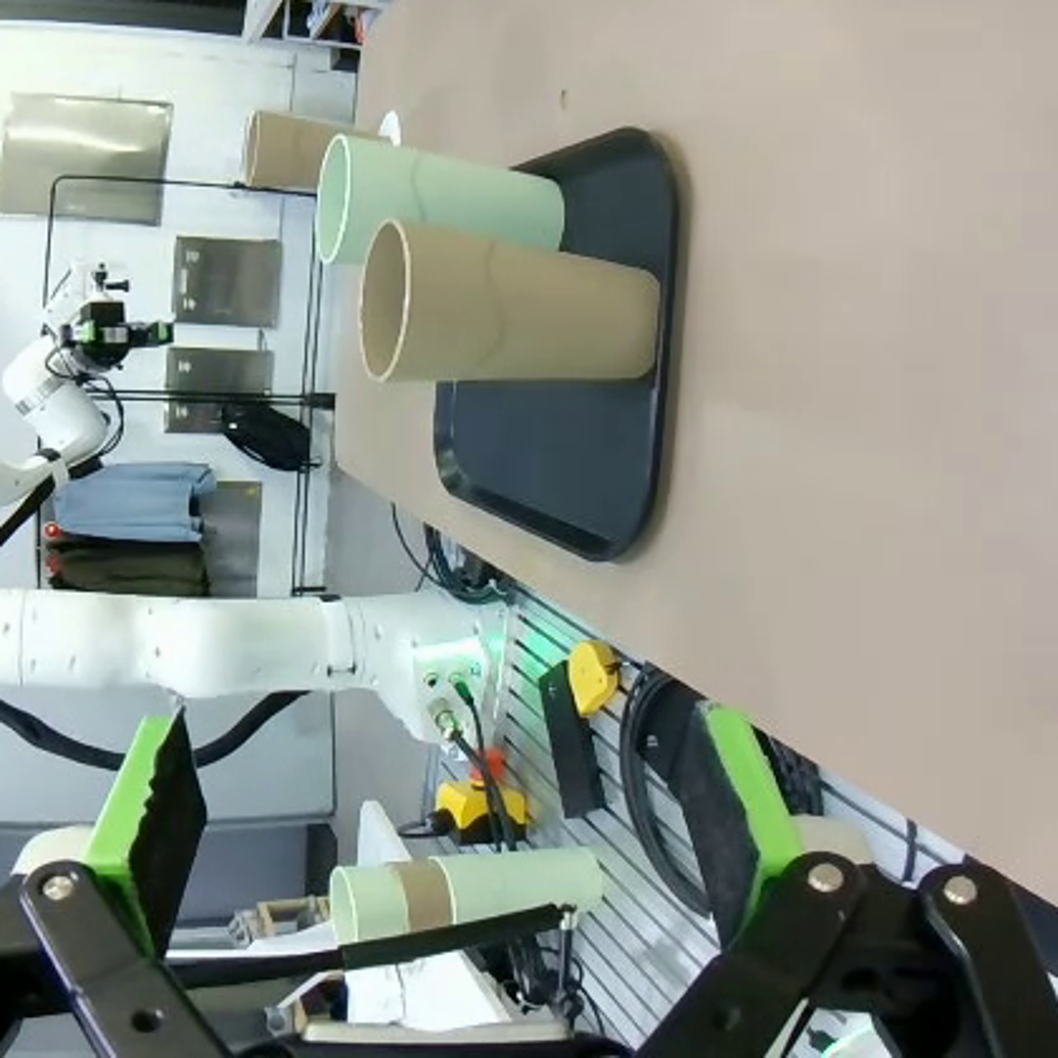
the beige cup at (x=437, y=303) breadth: 7.2 centimetres
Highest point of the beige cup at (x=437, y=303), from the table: 16.1 centimetres
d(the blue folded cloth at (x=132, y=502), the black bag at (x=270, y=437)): 71.0 centimetres
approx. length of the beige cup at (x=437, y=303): 16.7 centimetres
